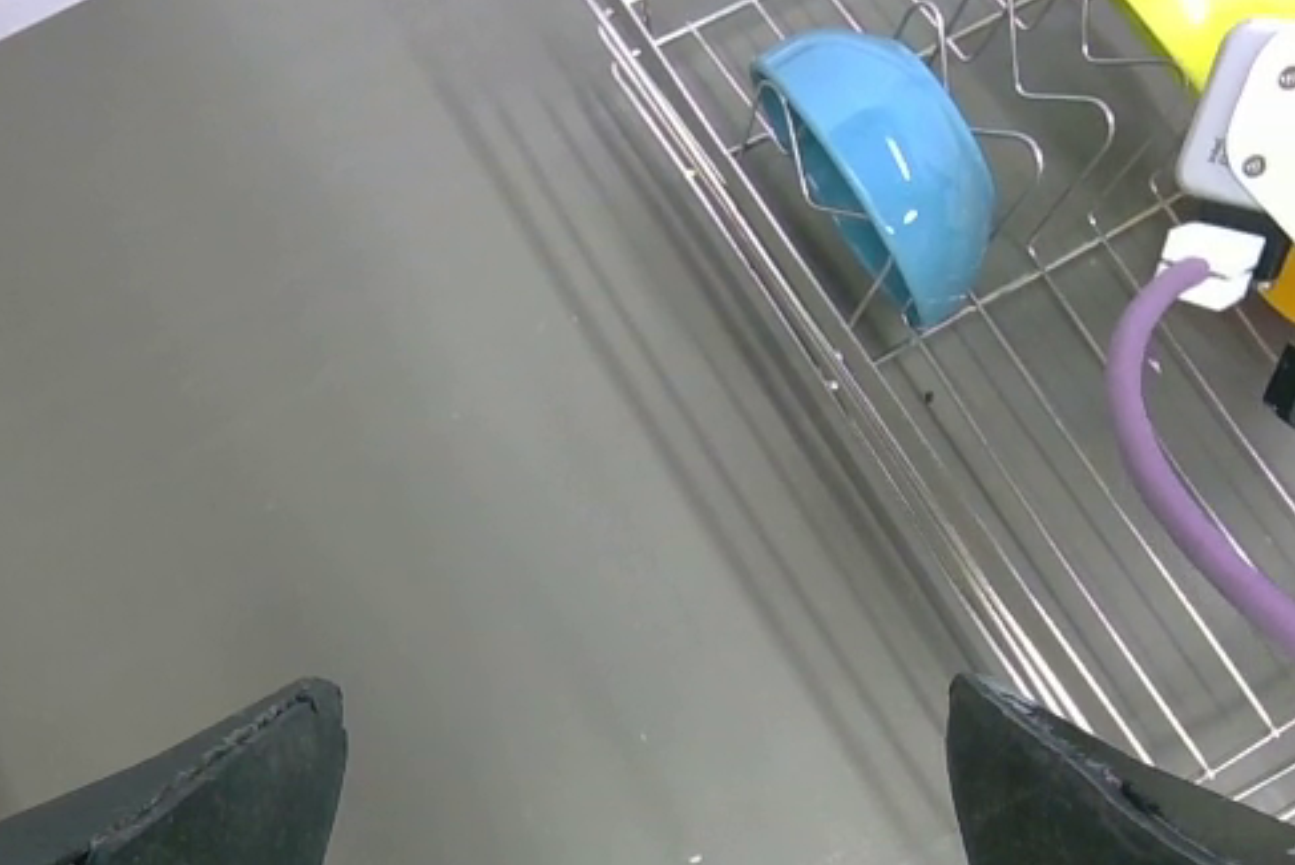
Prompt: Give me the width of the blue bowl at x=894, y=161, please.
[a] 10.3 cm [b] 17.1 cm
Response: [a]

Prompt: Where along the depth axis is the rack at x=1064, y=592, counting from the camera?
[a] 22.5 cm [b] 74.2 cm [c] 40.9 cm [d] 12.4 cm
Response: [c]

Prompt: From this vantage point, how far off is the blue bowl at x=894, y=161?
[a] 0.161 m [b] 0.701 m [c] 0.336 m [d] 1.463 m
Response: [c]

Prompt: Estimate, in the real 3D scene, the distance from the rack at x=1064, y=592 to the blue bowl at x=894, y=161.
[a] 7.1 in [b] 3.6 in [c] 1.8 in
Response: [a]

